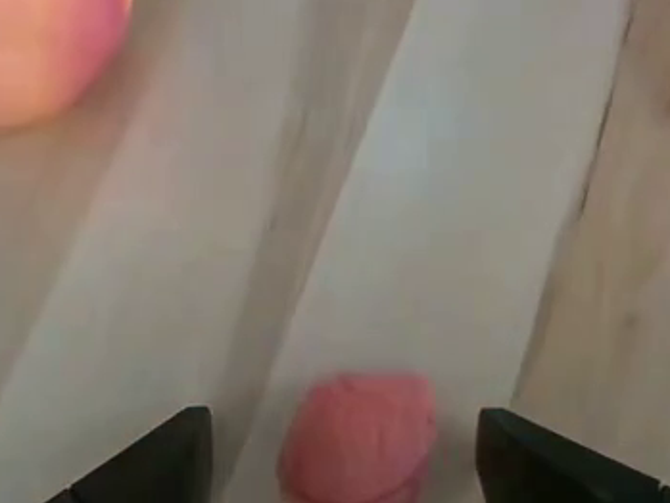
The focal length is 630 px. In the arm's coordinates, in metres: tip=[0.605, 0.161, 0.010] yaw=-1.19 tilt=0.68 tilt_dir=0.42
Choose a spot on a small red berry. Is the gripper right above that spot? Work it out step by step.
Small red berry: pixel (358, 446)
Where the gripper would land: (363, 434)
Gap right in the image ≈ -0.002 m
Gap up in the image ≈ -0.002 m
Image right, in the arm's axes = (cos(yaw), sin(yaw)) = (cos(-1.19), sin(-1.19)) = (0.372, -0.928)
Image up, in the arm's axes = (-sin(yaw), cos(yaw)) = (0.928, 0.372)
Move = gap right × image right + gap up × image up = -0.002 × (0.372, -0.928) + (-0.002) × (0.928, 0.372) = (-0.003, 0.001) m
Target = tip + move = (0.605, 0.161) + (-0.003, 0.001) = (0.602, 0.162) m
Distance to move = √((-0.003)² + 0.001²) = 0.003 m
Lined up (within 0.02 m)? 0.003 < 0.02, so yes
